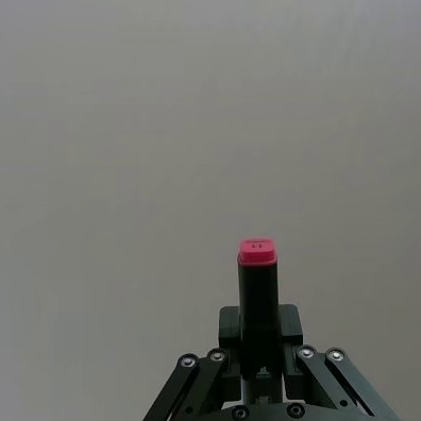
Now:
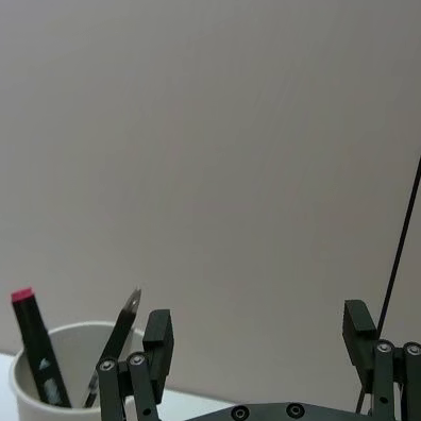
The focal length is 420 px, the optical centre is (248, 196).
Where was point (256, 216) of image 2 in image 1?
hidden
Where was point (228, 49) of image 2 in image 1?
[362, 204]
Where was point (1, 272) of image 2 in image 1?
[30, 365]
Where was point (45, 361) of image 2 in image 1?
out of view
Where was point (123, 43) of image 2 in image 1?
[255, 167]
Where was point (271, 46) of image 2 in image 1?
[408, 213]
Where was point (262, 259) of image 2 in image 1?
out of view
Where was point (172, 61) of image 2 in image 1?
[301, 199]
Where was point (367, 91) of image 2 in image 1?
out of view
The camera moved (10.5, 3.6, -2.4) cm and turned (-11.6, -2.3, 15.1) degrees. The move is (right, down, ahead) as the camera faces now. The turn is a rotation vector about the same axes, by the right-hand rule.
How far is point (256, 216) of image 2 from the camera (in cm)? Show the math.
In image 1: hidden, so can't triangulate
Estimated depth ≈ 35.9 cm
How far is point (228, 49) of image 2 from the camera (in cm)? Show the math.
In image 1: (362, 204)
Lens distortion: small
With the camera's turn undone = (362, 204) rotated by (11.6, 2.3, -15.1) degrees = (370, 85)
Parallax in x = 370 − 228 = 142 px
Pixels from centre = 370 − 248 = 122 px
Depth = (focal length × move right − pixels from centre × move ahead) ÷ parallax = (420 × 10.5 − 122 × (-2.4)) ÷ 142 = (4410 − (-292.8)) ÷ 142 = 4702.8 ÷ 142 = 33.1 cm
